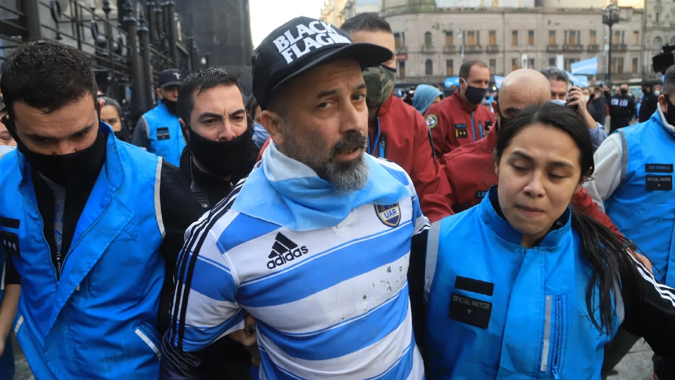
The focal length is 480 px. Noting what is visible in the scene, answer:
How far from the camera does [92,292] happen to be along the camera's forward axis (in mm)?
1759

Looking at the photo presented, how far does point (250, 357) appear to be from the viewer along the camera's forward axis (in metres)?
1.76

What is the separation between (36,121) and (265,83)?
0.90m

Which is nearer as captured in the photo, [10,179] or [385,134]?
[10,179]

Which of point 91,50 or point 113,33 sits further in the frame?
point 113,33

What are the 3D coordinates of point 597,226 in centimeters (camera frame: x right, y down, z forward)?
(99, 14, 183)

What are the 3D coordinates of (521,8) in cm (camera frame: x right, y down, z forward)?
(2181, -2148, 5722)

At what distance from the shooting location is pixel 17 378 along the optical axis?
3.69 meters

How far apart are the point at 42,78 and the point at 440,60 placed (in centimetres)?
5840

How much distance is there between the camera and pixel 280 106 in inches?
60.7

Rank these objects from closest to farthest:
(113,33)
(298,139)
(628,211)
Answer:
(298,139) → (628,211) → (113,33)

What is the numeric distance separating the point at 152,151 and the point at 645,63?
69256 mm

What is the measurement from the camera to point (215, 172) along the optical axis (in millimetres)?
2758

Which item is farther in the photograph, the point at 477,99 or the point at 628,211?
the point at 477,99

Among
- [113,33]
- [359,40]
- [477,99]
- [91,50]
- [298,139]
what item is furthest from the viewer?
[113,33]

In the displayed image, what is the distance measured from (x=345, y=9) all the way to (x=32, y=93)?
8178cm

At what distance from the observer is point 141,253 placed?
1.80 metres

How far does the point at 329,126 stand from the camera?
4.90ft

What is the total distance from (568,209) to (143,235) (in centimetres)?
157

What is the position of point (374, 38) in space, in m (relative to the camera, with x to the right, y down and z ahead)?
(0.18, -0.76, 2.42)

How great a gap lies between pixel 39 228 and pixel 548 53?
64.3 m

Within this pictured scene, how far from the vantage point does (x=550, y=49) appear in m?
58.0

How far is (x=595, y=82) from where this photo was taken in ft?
51.0
